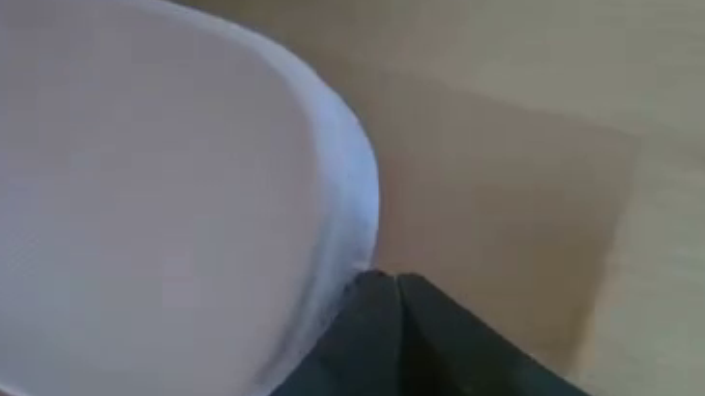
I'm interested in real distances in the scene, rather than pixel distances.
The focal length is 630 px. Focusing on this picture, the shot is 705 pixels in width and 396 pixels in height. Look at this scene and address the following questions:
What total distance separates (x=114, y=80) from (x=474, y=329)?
9.6cm

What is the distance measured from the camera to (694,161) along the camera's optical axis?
116 millimetres

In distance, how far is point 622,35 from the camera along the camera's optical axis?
0.12 metres

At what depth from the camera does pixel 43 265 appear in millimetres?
132

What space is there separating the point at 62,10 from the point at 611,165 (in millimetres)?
121

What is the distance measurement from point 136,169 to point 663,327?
0.354ft

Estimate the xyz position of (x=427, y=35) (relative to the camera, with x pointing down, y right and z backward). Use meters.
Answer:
(-0.034, 0.016, -0.132)

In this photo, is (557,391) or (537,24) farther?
(537,24)

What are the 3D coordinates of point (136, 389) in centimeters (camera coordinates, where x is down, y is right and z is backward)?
(3.8, -4.3, -12.4)

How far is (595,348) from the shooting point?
11.8 centimetres

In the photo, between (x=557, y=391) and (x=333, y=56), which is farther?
(x=333, y=56)

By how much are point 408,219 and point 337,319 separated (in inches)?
2.08

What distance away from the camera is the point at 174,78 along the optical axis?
0.13 metres

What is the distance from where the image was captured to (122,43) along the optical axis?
13.4 centimetres

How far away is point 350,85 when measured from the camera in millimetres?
136

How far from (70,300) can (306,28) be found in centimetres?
7.7

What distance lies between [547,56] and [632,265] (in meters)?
0.04

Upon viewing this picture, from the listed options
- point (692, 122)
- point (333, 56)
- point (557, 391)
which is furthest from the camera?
point (333, 56)

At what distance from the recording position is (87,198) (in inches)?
5.21

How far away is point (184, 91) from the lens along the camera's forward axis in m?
0.13

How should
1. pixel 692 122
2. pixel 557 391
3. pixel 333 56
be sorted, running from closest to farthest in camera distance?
pixel 557 391
pixel 692 122
pixel 333 56

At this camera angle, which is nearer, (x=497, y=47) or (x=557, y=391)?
(x=557, y=391)

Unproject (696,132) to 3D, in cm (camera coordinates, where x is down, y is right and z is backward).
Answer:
(-1.2, 6.4, -11.6)
